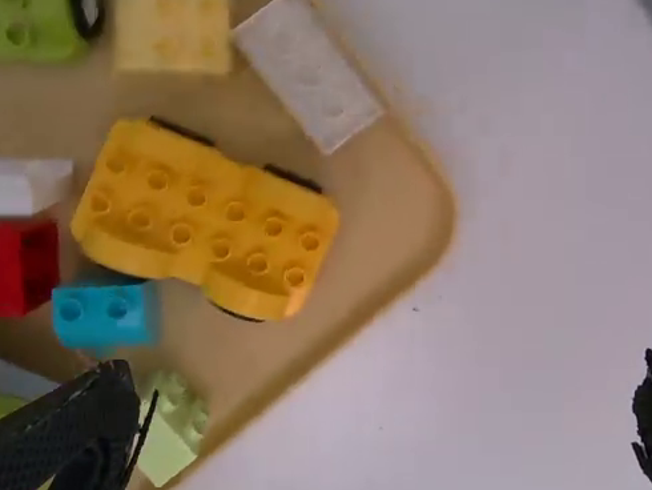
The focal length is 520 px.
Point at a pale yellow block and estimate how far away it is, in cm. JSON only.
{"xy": [173, 29], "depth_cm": 20.3}
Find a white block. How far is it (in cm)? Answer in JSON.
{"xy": [309, 71], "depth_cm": 22.2}
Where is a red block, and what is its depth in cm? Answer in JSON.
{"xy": [7, 266], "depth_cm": 18.8}
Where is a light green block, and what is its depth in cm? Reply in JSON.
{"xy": [173, 426], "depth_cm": 20.8}
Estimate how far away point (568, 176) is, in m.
0.262
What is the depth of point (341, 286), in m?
0.242
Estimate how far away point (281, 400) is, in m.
0.238
